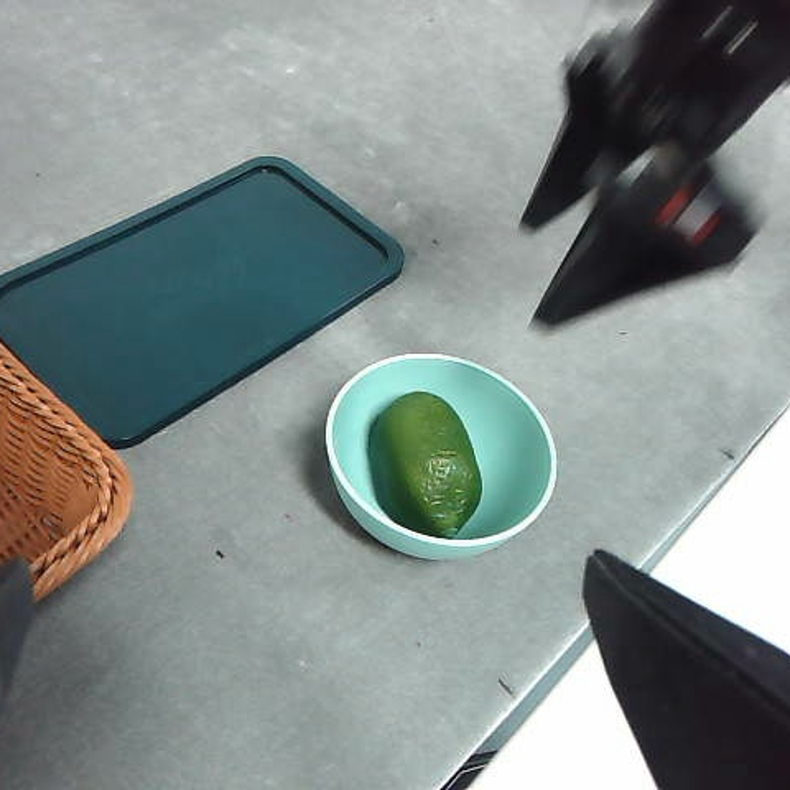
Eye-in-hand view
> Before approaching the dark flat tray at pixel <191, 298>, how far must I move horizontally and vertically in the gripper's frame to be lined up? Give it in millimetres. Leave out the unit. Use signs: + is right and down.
[-82, 44]
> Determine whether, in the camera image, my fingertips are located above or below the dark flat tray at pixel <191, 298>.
below
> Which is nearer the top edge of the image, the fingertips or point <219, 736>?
the fingertips
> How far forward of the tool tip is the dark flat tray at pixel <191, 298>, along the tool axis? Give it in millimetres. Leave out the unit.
390
